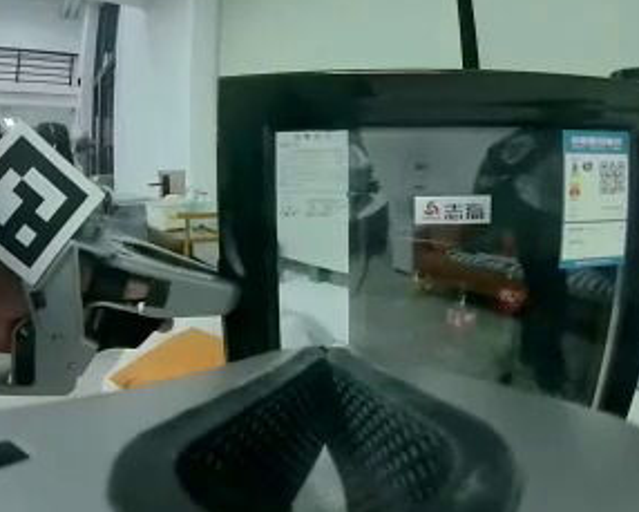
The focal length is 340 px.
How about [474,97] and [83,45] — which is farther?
[83,45]

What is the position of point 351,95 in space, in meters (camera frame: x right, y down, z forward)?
(0.021, -0.106, 0.206)

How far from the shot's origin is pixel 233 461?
0.275ft

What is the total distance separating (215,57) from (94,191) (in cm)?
234.5

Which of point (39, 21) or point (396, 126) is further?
point (39, 21)

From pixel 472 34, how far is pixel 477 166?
1.116 meters

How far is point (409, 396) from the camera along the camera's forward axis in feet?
0.305

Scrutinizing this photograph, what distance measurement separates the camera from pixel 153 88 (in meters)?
2.406

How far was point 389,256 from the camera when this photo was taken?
0.770 feet

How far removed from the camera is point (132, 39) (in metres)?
2.674

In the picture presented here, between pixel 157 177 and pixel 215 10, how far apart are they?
4.553 ft

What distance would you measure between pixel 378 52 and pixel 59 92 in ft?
22.654

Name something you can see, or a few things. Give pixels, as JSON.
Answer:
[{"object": "glass", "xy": [447, 242]}]

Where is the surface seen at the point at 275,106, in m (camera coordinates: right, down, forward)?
(-0.031, -0.101, 0.214)

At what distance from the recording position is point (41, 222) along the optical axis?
15.2 cm

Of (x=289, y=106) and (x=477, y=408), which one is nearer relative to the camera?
(x=477, y=408)

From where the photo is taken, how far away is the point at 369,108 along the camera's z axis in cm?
20.7

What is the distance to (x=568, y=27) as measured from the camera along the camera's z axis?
2.410 ft
